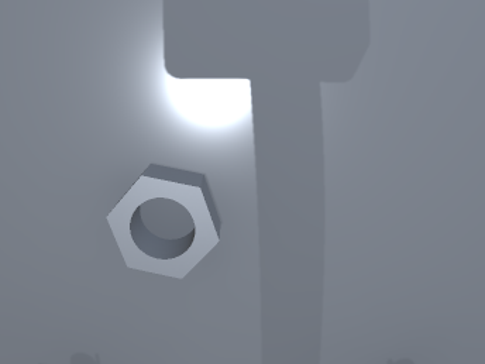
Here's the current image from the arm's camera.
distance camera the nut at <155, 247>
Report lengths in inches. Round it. 5
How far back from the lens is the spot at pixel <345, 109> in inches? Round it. 5
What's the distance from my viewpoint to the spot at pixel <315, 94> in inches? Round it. 5
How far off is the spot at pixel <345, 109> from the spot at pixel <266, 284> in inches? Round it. 2
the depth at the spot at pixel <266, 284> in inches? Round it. 5
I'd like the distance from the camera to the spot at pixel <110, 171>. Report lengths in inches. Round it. 5
